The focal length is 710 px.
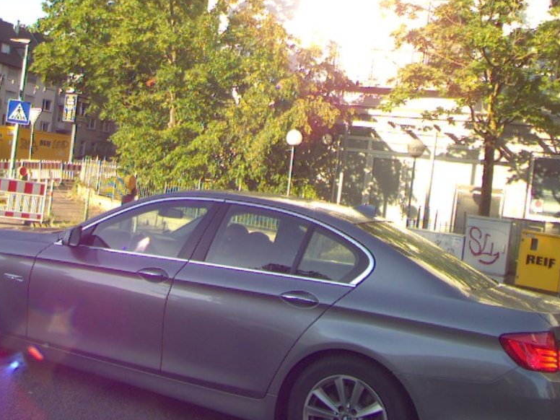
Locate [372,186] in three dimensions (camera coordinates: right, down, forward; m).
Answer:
(2.53, -0.65, 20.48)

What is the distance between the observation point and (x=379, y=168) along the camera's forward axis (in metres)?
20.3

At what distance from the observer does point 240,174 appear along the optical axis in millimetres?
17808

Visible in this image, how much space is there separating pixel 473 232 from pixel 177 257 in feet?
32.8

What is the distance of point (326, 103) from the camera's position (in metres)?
19.4

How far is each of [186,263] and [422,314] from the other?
4.80 ft

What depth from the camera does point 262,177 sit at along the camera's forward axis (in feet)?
58.1

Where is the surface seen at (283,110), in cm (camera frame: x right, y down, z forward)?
(4, -226, 1689)

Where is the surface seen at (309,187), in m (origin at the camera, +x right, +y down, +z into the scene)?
(0.69, -0.52, 17.67)

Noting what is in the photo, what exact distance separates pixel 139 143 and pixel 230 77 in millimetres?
3041

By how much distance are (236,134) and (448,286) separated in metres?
13.7

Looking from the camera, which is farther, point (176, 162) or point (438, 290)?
point (176, 162)

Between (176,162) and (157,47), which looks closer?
(176,162)

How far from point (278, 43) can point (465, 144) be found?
227 inches

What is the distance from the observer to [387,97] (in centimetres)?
2030

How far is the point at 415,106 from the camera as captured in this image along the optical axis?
65.6ft

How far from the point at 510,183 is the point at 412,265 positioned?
15.9 m

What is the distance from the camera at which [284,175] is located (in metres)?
17.7

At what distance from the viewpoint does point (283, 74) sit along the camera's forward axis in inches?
708

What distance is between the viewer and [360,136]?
2055cm

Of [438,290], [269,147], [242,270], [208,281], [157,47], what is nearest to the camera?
[438,290]

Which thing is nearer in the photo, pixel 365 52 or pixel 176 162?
pixel 176 162

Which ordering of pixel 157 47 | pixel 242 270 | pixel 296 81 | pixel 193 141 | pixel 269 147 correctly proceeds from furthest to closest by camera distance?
pixel 157 47, pixel 193 141, pixel 296 81, pixel 269 147, pixel 242 270
